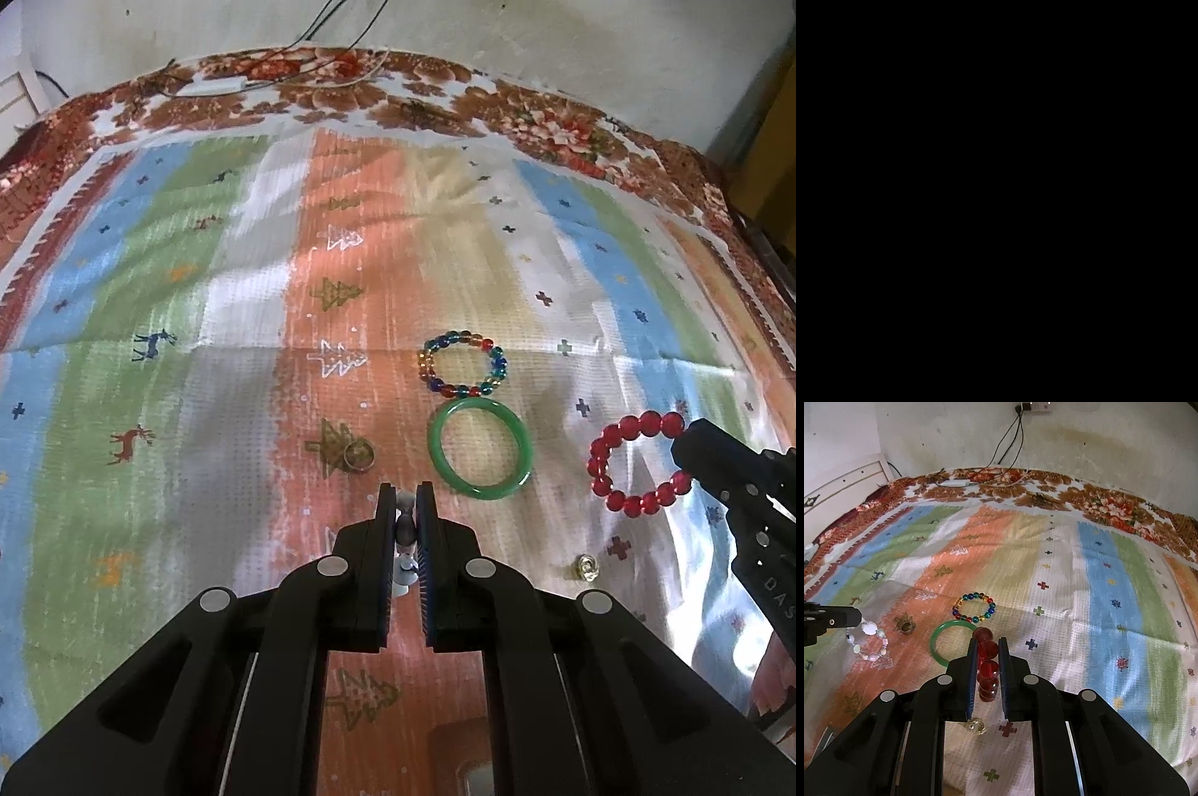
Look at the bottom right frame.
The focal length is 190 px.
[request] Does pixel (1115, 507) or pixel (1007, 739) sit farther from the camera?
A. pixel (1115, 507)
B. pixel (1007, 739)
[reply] A.
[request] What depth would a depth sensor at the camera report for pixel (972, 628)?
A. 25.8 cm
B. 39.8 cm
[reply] A.
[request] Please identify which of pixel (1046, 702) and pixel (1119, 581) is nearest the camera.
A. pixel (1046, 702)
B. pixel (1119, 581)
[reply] A.
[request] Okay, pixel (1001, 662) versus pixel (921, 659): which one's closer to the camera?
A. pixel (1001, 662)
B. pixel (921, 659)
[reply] A.
